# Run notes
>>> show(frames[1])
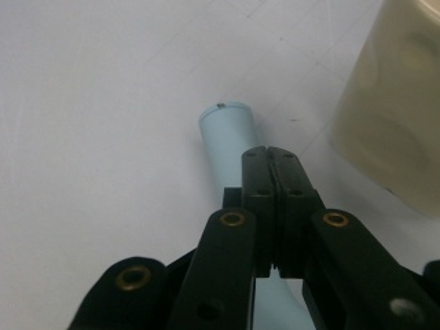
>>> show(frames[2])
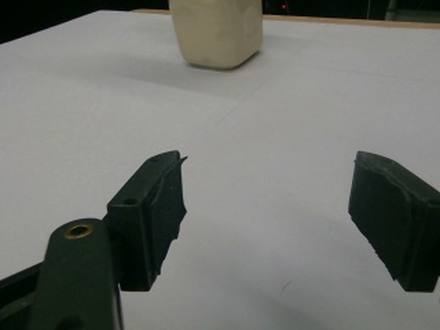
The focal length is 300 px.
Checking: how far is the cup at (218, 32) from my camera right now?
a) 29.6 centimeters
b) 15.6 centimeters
a
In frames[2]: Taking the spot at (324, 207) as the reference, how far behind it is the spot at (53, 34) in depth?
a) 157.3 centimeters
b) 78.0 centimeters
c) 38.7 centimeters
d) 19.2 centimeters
c
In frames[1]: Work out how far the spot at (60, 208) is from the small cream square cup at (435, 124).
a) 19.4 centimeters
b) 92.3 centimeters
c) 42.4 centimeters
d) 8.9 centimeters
a
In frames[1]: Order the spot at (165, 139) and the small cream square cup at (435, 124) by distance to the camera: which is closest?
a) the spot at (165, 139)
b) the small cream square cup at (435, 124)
b
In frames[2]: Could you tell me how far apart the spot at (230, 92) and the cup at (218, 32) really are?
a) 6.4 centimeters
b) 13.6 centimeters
a
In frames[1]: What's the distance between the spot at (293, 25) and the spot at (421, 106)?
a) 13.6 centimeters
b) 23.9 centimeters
a
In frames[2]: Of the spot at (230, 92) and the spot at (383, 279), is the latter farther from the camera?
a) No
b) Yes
a
